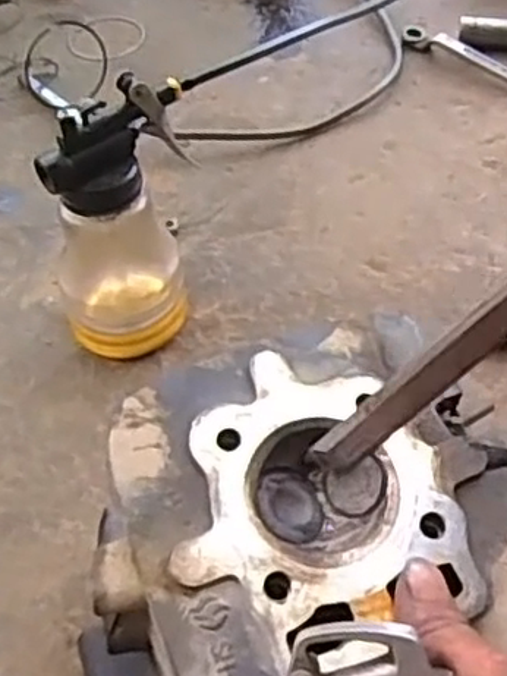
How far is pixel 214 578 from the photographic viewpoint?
34.8cm

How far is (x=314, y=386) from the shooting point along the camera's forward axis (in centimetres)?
38.9

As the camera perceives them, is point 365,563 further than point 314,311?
No

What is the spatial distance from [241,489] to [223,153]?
1.063 feet

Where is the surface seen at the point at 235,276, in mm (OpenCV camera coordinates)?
(-11, -38, 560)

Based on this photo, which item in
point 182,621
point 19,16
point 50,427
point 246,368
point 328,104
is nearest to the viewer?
point 182,621

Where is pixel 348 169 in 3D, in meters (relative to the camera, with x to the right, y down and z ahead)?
(0.066, -0.117, 0.618)

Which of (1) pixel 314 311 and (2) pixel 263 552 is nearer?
(2) pixel 263 552

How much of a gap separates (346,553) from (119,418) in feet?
0.352

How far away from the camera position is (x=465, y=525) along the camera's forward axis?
1.176ft

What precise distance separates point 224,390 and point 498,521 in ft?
0.403

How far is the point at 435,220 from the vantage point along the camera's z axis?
575mm

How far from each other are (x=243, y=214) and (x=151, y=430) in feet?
0.817

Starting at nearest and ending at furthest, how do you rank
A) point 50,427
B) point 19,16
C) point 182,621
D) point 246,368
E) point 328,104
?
point 182,621
point 246,368
point 50,427
point 328,104
point 19,16

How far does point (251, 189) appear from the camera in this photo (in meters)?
0.610

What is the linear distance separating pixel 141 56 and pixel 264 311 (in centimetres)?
29.3

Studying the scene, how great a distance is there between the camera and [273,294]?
1.796 ft

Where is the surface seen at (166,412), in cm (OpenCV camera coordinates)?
(-3.6, 3.0, 38.4)

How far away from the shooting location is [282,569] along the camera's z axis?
0.350 m

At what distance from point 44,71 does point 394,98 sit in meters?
0.280

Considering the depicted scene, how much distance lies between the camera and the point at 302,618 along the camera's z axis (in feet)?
1.121

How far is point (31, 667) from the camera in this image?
43.5 cm

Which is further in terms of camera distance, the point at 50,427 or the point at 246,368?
the point at 50,427
